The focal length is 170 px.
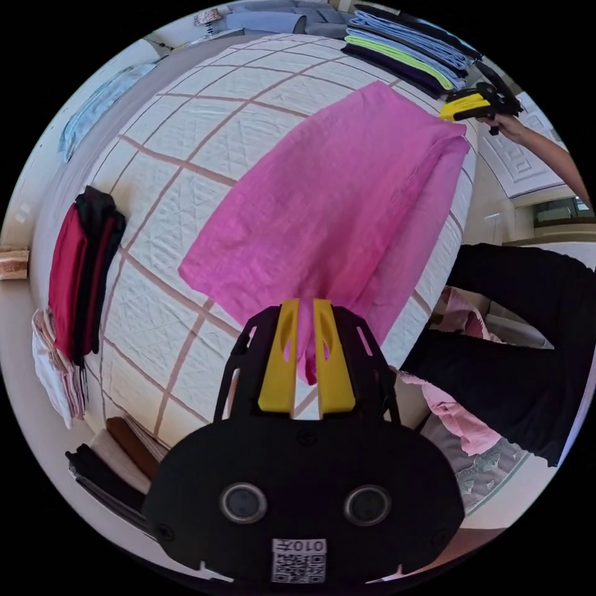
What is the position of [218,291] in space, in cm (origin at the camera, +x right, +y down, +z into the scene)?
(-10.4, -1.6, 20.6)

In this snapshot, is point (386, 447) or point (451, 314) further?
point (451, 314)

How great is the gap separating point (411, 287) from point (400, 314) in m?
0.043

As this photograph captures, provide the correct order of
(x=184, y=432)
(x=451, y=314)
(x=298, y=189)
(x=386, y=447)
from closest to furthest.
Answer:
(x=386, y=447), (x=298, y=189), (x=184, y=432), (x=451, y=314)

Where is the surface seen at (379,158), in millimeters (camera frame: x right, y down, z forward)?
(122, -227, 200)

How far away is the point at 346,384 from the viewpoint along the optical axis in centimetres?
7.0

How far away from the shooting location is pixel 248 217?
0.191 metres

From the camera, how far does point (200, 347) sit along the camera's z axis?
8.91 inches

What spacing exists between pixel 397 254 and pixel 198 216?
29.1 cm

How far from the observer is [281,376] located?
0.241ft

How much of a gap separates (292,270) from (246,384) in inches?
6.07

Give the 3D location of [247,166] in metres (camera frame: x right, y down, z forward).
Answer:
(-0.081, -0.207, 0.206)

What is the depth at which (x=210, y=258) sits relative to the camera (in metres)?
0.196

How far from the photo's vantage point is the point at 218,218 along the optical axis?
19.1 cm

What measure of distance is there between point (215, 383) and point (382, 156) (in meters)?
0.442

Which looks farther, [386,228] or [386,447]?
[386,228]

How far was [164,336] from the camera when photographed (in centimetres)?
22.4

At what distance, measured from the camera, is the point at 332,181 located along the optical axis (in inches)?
7.86

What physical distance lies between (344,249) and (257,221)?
11.2 centimetres

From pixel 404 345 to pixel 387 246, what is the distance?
158 mm

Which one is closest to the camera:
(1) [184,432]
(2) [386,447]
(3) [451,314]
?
(2) [386,447]

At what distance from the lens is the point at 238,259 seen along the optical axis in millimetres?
199
